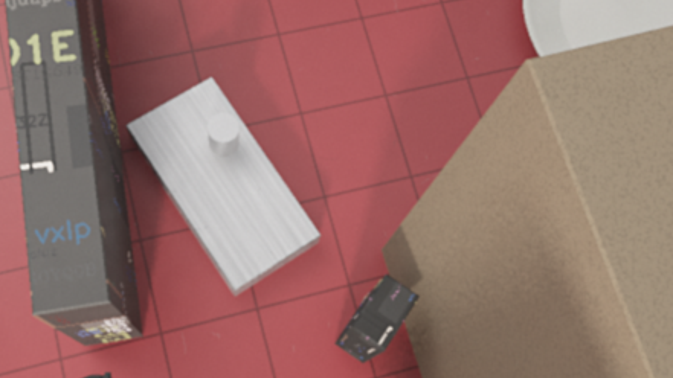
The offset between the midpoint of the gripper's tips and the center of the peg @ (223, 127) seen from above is 138 millimeters.
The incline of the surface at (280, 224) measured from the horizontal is 0°.
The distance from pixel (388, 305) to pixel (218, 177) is 112 millimeters.
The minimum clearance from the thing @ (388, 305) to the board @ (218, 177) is 36 millimeters.
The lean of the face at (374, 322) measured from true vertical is 90°.
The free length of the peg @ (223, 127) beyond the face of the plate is 21 millimeters.
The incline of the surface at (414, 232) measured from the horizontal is 90°.
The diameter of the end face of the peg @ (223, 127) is 15 millimeters.
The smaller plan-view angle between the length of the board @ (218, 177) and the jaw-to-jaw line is 56°.
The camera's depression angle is 72°.
